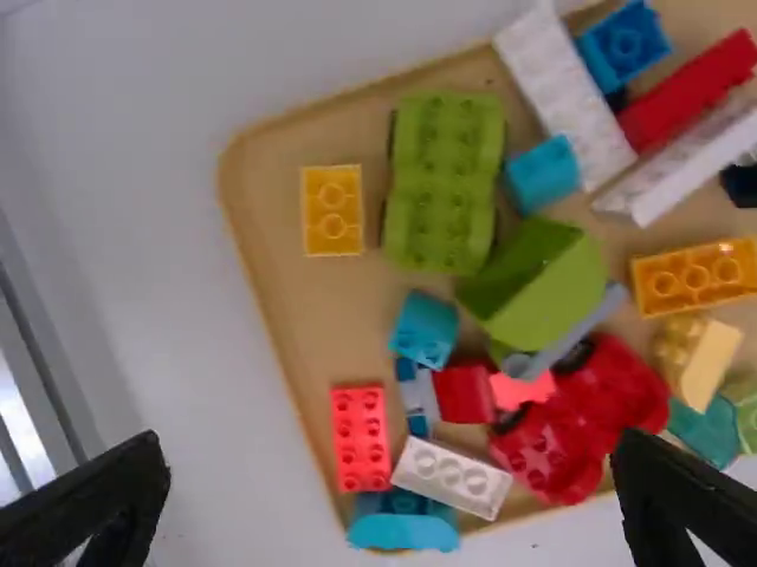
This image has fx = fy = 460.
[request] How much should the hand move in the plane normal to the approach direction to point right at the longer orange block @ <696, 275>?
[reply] 6.4 inches to the right, then 1.1 inches down
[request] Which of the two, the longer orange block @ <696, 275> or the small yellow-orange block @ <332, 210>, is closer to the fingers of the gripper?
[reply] small yellow-orange block
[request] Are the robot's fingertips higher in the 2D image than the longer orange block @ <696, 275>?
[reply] no
